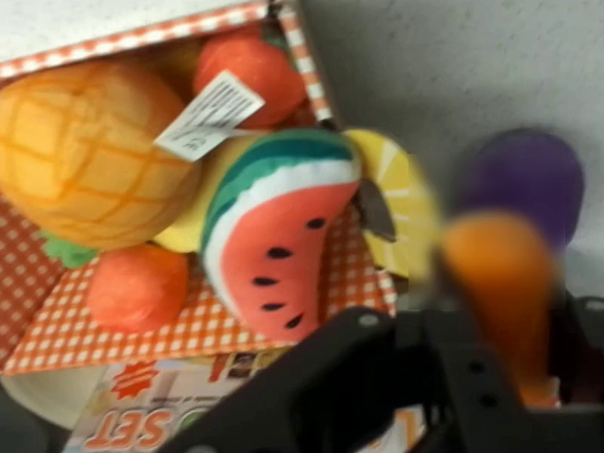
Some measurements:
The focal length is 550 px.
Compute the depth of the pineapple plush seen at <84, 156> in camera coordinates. Roughly 9 in.
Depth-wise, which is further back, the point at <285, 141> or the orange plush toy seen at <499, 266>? The point at <285, 141>.
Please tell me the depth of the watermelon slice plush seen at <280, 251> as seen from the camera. Roughly 9 in.
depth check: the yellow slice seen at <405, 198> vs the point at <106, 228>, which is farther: The point at <106, 228>.
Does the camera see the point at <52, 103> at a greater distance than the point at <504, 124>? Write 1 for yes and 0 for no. 0
